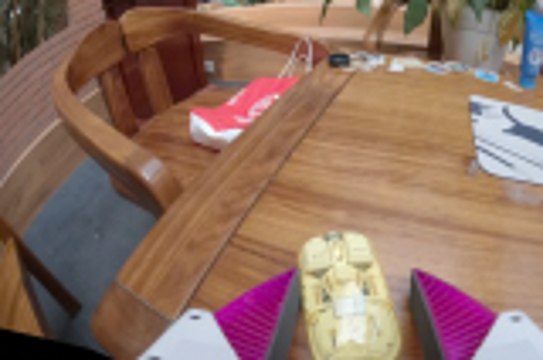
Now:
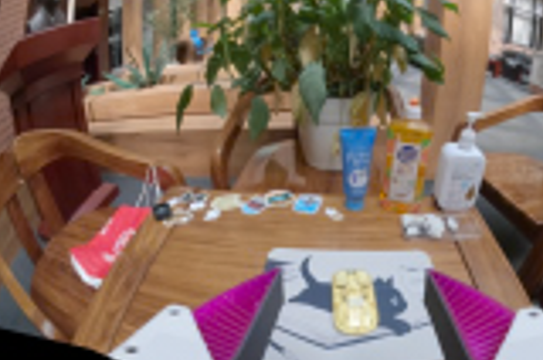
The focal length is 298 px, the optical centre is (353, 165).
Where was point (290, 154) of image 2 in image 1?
hidden
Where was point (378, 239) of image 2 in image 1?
out of view
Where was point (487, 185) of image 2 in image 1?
out of view
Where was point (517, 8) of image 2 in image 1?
out of view
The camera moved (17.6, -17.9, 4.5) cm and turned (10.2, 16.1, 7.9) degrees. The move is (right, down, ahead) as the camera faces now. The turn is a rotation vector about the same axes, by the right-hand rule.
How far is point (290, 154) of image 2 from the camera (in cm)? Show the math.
Match in image 1: hidden, so can't triangulate
Estimated depth ≈ 122.4 cm
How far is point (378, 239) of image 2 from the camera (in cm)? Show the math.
Match in image 1: out of view, so can't triangulate
Estimated depth ≈ 49.7 cm
